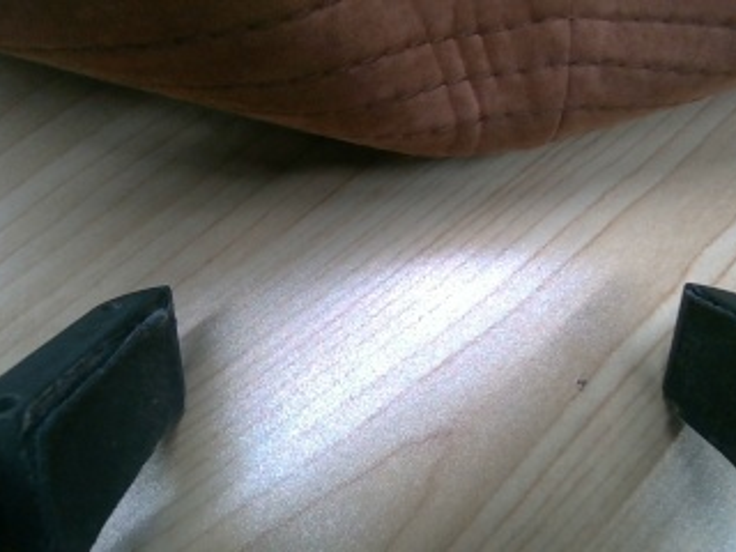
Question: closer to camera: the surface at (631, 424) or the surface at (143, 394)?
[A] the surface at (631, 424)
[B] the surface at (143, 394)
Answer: [B]

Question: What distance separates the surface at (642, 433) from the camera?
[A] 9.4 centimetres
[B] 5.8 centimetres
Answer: [A]

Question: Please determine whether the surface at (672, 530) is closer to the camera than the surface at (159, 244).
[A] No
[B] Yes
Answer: [B]

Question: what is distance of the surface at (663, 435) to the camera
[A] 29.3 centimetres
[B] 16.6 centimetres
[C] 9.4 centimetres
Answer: [C]

